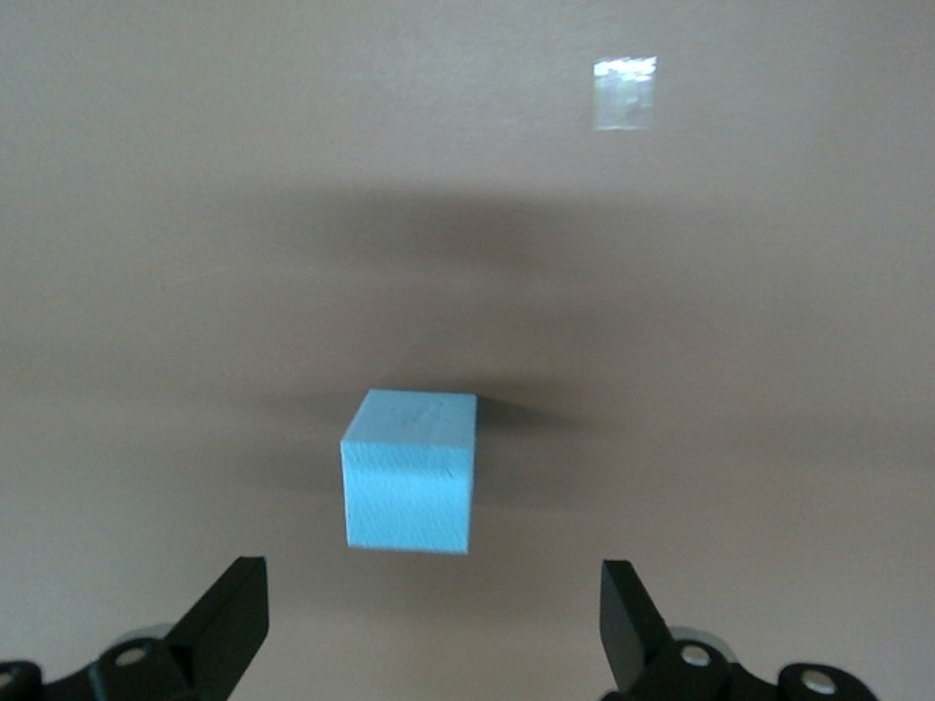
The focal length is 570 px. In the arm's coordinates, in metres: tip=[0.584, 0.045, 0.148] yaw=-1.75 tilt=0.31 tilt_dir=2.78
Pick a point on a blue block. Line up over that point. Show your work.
Blue block: pixel (411, 470)
Spot straight below the gripper: (469, 362)
Offset right in the picture ~ -0.021 m
Offset up in the picture ~ -0.019 m
Picture right, in the arm's axes = (cos(yaw), sin(yaw)) = (cos(-1.75), sin(-1.75)) = (-0.178, -0.984)
Picture up, in the arm's axes = (-sin(yaw), cos(yaw)) = (0.984, -0.178)
Move = offset right * picture right + offset up * picture up = -0.021 * (-0.178, -0.984) + (-0.019) * (0.984, -0.178) = (-0.015, 0.024) m
Target = tip + move = (0.584, 0.045) + (-0.015, 0.024) = (0.569, 0.069) m
Length of the move = sqrt((-0.015)**2 + 0.024**2) = 0.028 m
Lined up to begin with (within 0.02 m)? 0.028 >= 0.02, so no
